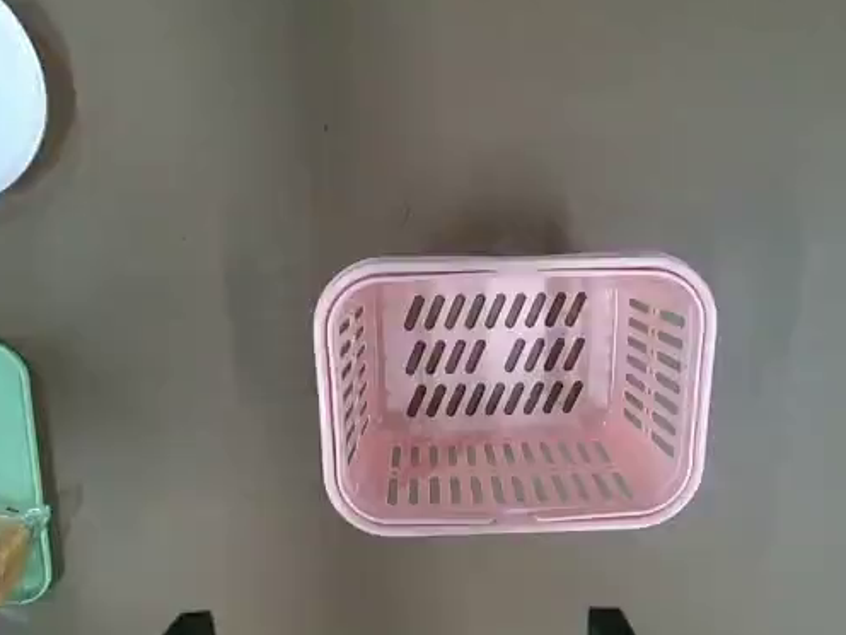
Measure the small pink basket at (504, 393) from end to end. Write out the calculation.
True size ≈ 27.3 cm
Edge pixels: (320, 398), (709, 393)
Apparent size = sqrt((709 - 320)^2 + (398 - 393)^2) = 389 px
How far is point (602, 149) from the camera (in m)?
0.56
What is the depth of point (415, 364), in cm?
60.8
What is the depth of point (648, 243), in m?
0.58
